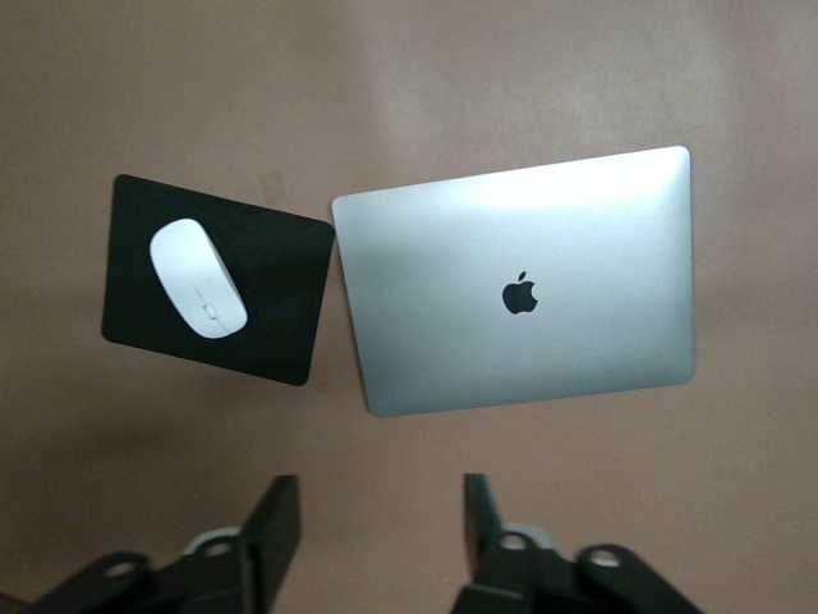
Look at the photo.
Input: Comparing the silver-grey laptop with the white mouse, is it an error to call the silver-grey laptop the larger one?
Output: no
Input: Counting items across the picture from one side, which side, right or left, should you count from for the silver-grey laptop to be counted before the white mouse?
Output: right
Input: Drawing a vertical divider line midway between the white mouse and the silver-grey laptop, which side of it is the silver-grey laptop on, left or right?
Output: right
